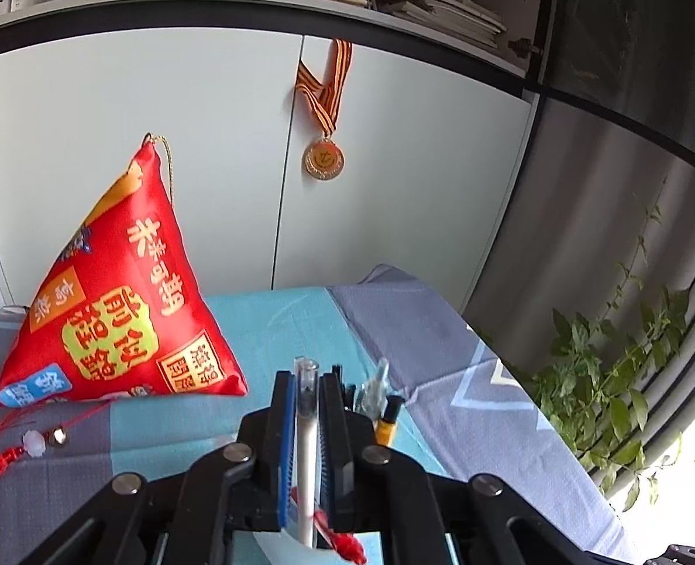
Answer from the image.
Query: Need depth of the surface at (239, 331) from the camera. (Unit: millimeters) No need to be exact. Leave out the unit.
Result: 351
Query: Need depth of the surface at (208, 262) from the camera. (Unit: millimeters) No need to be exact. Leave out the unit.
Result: 586
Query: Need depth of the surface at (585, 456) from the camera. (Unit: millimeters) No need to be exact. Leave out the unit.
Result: 496
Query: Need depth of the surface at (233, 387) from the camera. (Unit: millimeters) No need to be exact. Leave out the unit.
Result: 277
